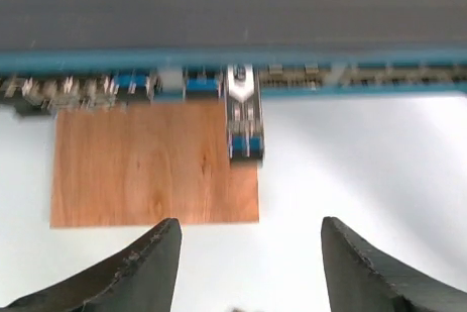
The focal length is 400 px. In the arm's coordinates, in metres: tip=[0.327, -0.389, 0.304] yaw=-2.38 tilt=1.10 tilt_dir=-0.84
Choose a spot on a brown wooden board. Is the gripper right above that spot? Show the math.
Brown wooden board: at (142, 164)
Spot straight below the gripper: (235, 253)
Offset right in the picture ≈ -0.101 m
Offset up in the picture ≈ 0.094 m
Picture right, in the arm's axes = (cos(yaw), sin(yaw)) = (cos(-2.38), sin(-2.38)) = (-0.724, -0.690)
Picture up, in the arm's axes = (-sin(yaw), cos(yaw)) = (0.690, -0.724)
Move = offset right × picture right + offset up × picture up = -0.101 × (-0.724, -0.690) + 0.094 × (0.690, -0.724) = (0.138, 0.002) m
New position = tip + move = (0.327, -0.389) + (0.138, 0.002) = (0.465, -0.387) m
Length of the move = √(0.138² + 0.002²) = 0.138 m
Lined up (within 0.02 m)? 0.138 ≥ 0.02, so no
